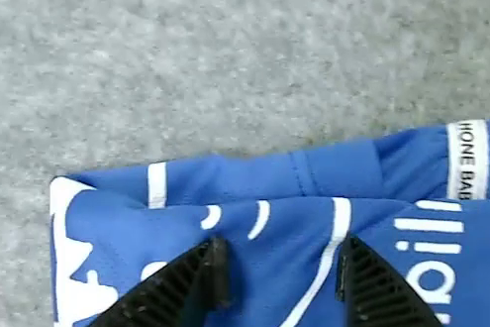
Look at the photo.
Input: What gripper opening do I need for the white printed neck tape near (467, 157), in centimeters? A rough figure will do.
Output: 1 centimeter
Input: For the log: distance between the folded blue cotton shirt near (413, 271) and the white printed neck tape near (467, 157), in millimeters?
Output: 38 millimeters
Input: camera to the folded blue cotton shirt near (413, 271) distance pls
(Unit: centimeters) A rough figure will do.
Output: 13 centimeters
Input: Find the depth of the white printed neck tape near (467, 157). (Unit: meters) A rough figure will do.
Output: 0.13 meters
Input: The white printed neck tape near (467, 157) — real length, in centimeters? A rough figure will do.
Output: 2 centimeters
